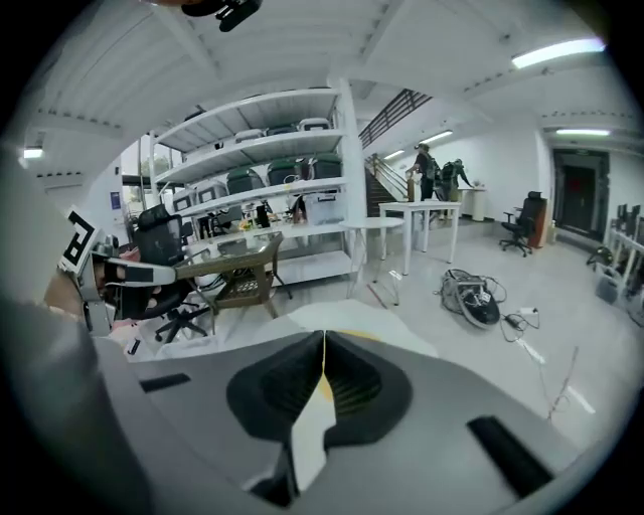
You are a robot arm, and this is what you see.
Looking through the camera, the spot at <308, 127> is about 118.9 cm away.
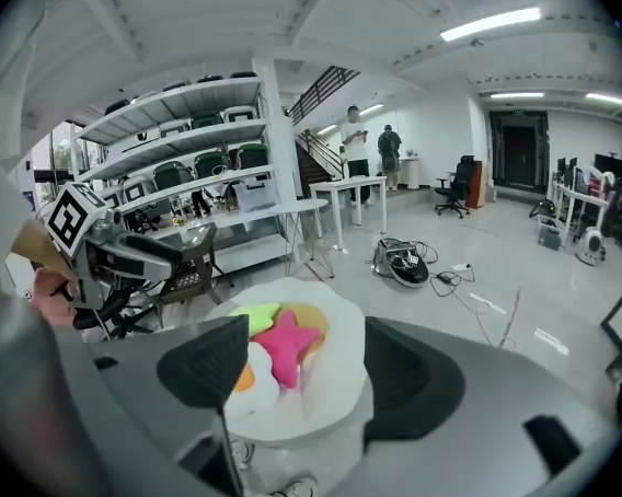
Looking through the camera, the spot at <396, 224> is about 245.6 cm away.
